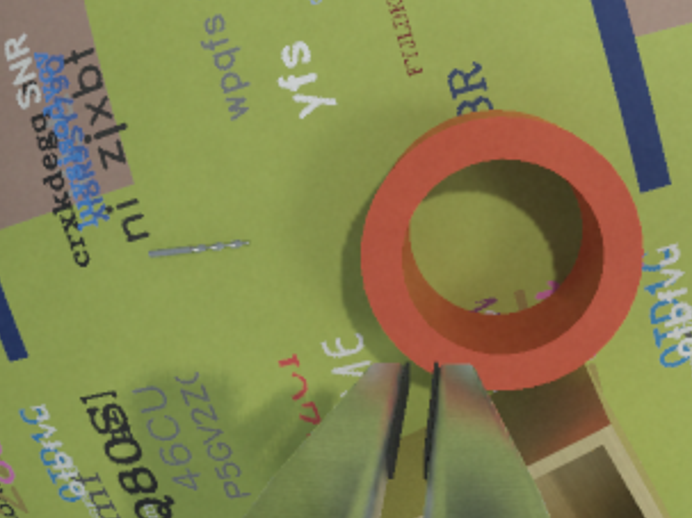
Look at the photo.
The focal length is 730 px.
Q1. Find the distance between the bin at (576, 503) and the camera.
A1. 0.338 m.

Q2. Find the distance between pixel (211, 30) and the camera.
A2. 0.308 m.

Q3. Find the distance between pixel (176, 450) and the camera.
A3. 0.365 m.

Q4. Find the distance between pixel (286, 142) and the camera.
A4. 0.315 m.

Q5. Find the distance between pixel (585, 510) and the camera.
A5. 0.338 m.

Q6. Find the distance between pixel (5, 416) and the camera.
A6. 0.378 m.

